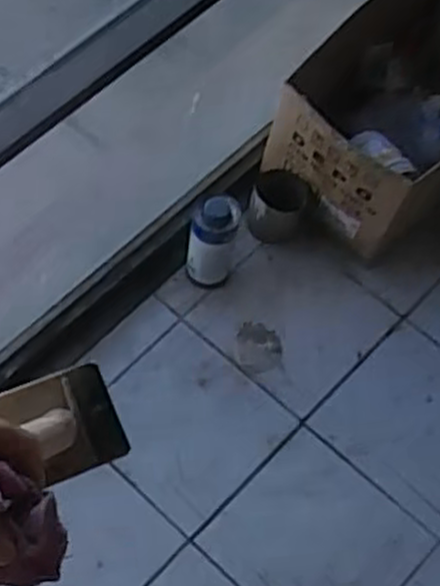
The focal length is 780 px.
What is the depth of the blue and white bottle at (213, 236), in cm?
143.4
